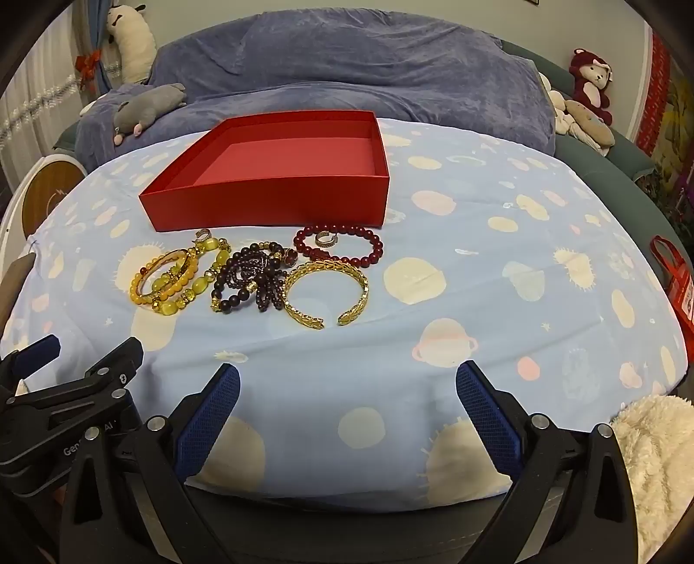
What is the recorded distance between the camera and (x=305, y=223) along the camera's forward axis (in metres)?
0.229

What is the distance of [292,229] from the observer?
0.229m

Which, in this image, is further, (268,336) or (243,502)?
(268,336)

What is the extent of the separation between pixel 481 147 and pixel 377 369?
1.519 feet

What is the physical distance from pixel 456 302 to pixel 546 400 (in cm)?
9.7

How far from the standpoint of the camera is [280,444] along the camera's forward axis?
0.399 feet

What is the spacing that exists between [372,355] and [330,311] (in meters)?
0.041

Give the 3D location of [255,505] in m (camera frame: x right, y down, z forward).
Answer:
(-0.049, 0.111, 0.102)

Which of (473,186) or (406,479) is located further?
(473,186)

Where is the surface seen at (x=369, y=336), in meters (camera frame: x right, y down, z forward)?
(0.013, 0.027, 0.164)

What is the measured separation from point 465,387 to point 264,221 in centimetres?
20.4

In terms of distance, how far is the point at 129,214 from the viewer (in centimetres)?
26.0

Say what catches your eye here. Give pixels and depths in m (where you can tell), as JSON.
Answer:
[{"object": "pale blue sheet", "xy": [434, 304], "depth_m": 0.180}, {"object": "gold cuff", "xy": [325, 291], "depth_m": 0.187}, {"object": "red box", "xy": [278, 174]}]

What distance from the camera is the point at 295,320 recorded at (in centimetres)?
17.2

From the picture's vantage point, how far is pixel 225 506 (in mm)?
97

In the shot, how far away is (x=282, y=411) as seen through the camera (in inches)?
5.24

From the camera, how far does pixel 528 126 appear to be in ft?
2.633
